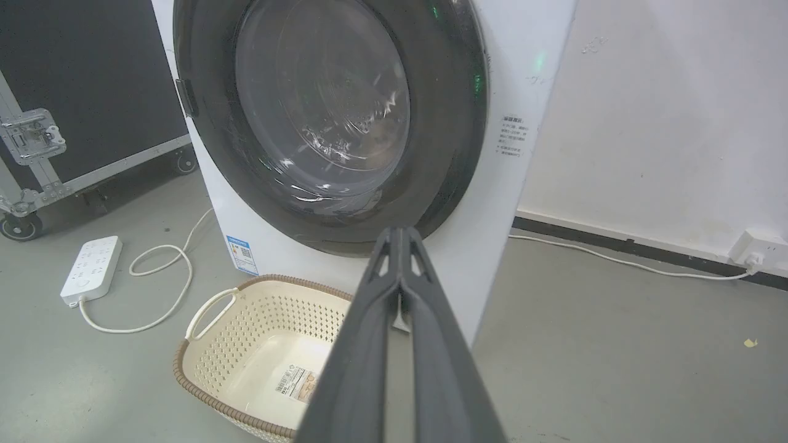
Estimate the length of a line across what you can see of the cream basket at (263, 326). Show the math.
Physical span: about 25.4 cm
Endpoints: (225, 417), (285, 276)
Span in pixels = sqrt((285 - 225)^2 + (417 - 276)^2) = 153 px
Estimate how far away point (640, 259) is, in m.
0.891
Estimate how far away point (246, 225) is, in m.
0.663
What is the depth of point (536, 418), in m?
0.539
